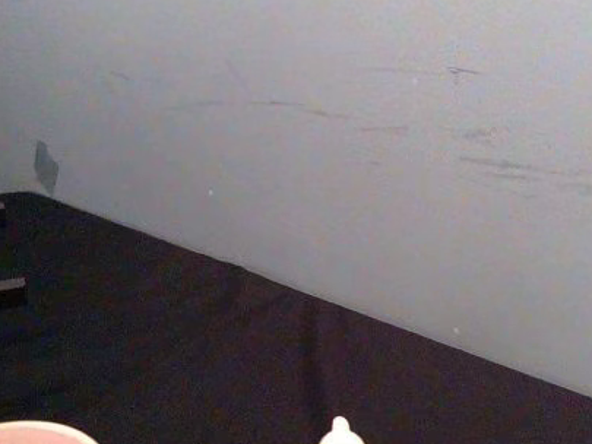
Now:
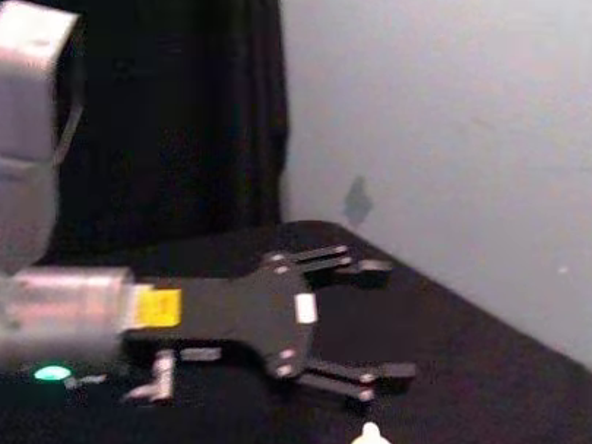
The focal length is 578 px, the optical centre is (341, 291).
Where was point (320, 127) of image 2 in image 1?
out of view
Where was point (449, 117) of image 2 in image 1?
[97, 72]
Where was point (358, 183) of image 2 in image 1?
[40, 148]
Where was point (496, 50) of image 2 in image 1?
[115, 6]
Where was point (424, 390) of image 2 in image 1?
[102, 315]
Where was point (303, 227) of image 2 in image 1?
out of view
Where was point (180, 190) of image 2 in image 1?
out of view
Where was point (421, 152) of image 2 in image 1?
[84, 108]
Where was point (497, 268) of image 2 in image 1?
[168, 202]
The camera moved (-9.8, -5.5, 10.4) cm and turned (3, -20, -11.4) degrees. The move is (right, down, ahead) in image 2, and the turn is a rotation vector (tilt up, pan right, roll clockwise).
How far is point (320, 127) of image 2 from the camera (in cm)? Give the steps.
In image 1: out of view, so can't triangulate
Estimated depth ≈ 82.1 cm
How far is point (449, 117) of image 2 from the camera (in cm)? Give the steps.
In image 1: (97, 72)
Lens distortion: small
Without the rotation = (97, 72) rotated by (-3, 20, 11.4) degrees = (353, 98)
Parallax in x = 353 - 449 = -96 px
Pixels from centre = 353 - 341 = 12 px
Depth = (focal length · move right - pixels from centre · move ahead) / parallax = (578 · (-9.8) - 12 · 10.4) / (-96) = (-5664.4 - 124.8) / (-96) = -5789.2 / (-96) = 60.3 cm
